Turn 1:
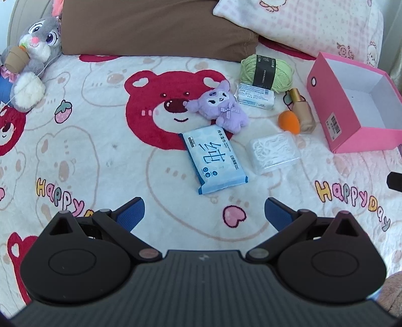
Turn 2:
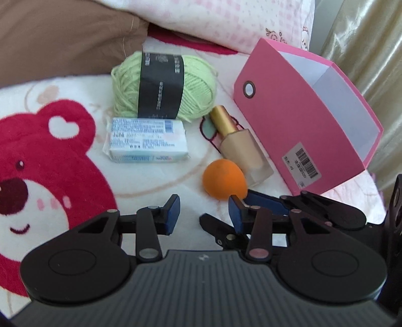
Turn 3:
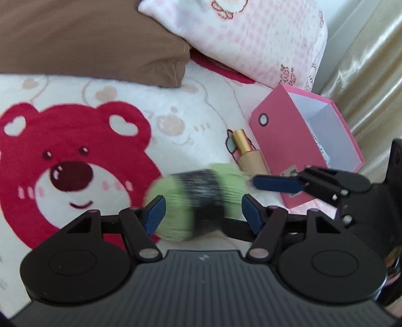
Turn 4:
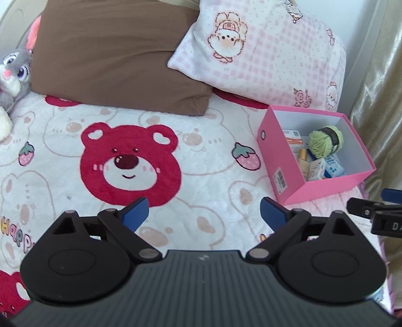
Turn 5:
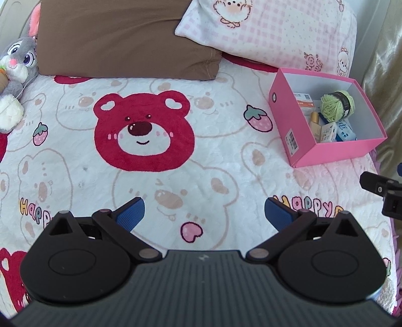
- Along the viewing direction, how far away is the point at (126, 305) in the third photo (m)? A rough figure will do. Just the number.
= 0.04
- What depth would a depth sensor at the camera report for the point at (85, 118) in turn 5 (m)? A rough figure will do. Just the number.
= 0.40
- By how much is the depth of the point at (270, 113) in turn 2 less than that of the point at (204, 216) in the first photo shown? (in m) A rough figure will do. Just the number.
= 0.05
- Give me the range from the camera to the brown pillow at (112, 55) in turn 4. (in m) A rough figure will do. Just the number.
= 0.40
